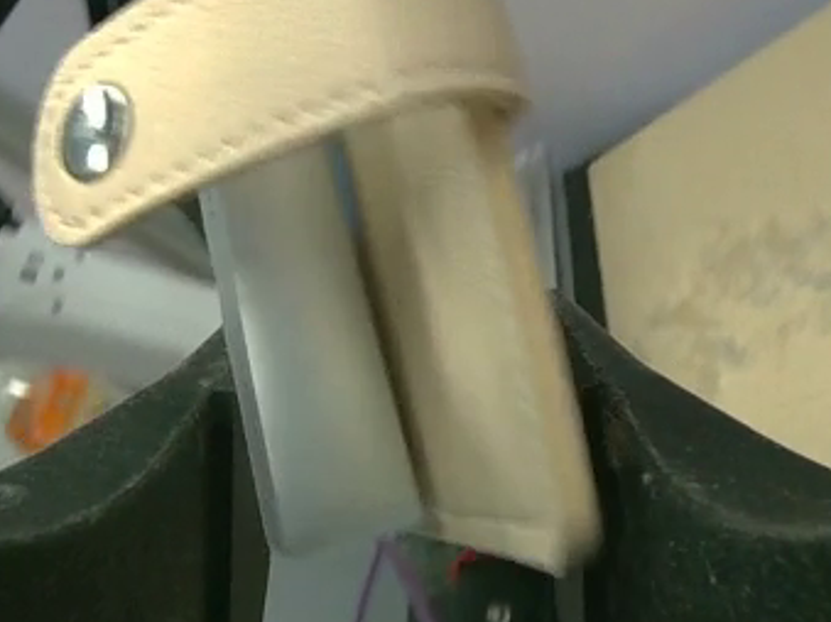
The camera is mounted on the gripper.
1. Am I, at my fingertips, closer than 50 millimetres to the strap seen at (344, 11)?
no
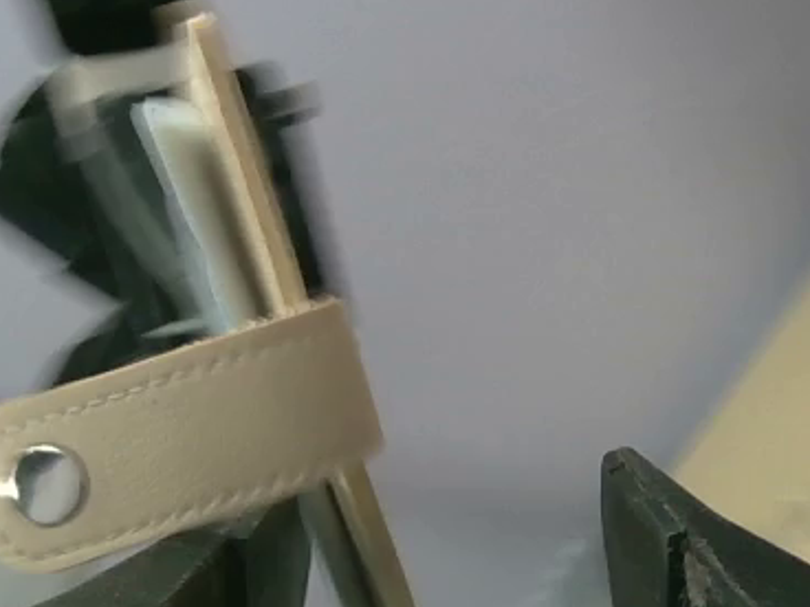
2. Am I, at my fingertips, closer than 30 millimetres to the strap seen at (188, 438)?
no
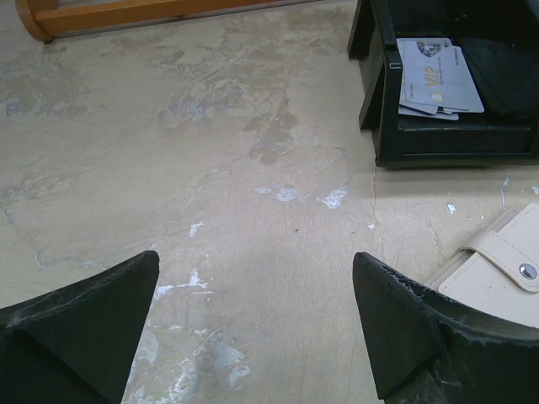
3. Am I, at my fingertips, closer than 300 millimetres to the strap?
yes
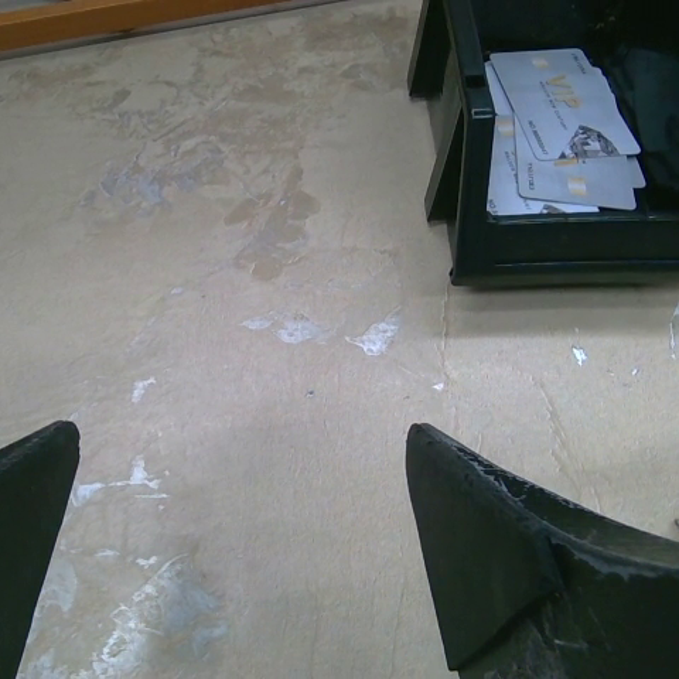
4. Am I, at my fingertips, closer than 200 millimetres to the black bin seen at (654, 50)?
no
